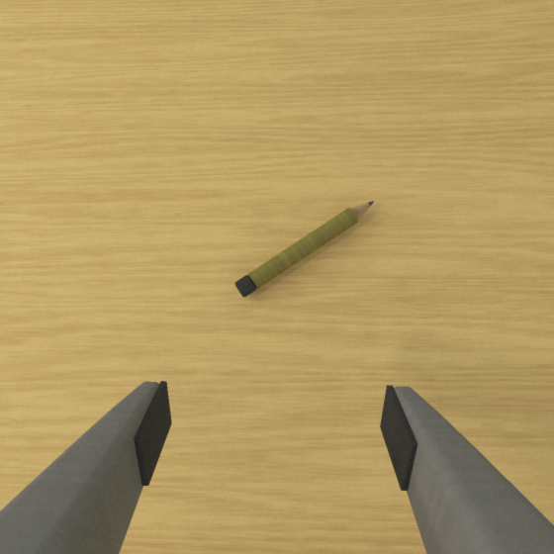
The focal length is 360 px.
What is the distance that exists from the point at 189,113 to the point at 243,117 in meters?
0.035

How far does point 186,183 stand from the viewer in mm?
219

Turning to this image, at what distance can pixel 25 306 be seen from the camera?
0.204m

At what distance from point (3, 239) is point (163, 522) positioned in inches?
7.13

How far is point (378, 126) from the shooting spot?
0.732 ft

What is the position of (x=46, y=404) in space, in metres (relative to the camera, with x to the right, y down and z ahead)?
(-0.121, 0.067, 0.190)

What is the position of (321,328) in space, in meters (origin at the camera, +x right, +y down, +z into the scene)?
(0.023, 0.028, 0.194)

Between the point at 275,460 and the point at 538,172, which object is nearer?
the point at 275,460

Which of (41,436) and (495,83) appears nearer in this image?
(41,436)

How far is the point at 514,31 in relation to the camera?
23.6 centimetres

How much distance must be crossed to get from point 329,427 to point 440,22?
26.4cm

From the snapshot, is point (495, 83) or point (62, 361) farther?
point (495, 83)

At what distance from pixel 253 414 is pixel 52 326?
121mm

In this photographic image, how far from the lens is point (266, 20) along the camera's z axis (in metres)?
0.248

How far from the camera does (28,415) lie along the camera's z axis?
0.621ft

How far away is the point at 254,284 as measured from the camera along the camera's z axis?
19.3 cm

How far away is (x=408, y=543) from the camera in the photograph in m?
0.167
